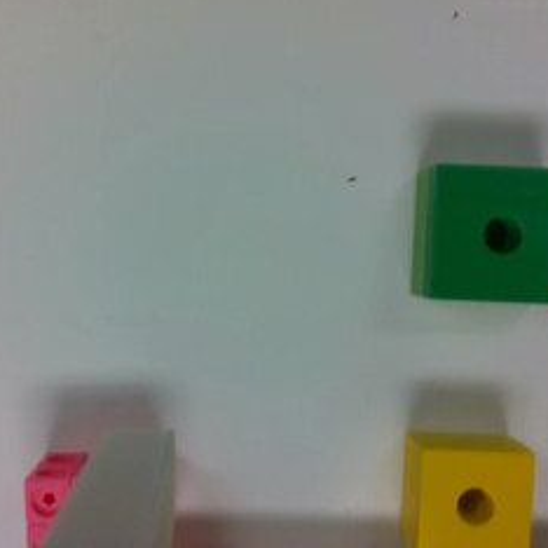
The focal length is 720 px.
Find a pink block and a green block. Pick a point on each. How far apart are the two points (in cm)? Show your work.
Pink block: pixel (50, 481), depth: about 30.7 cm
Green block: pixel (492, 240), depth: about 32.7 cm
Gap across the image: about 22.1 cm
Depth gap = 32.7 - 30.7 = 2.0 cm
Distance = sqrt(gap across the image^2 + depth gap^2) = sqrt(22.1^2 + 2.0^2) = 22.2 cm
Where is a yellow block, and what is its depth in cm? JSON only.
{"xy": [467, 483], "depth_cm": 31.6}
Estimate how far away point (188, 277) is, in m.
0.340
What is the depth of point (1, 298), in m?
0.340
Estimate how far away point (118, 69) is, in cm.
33.6
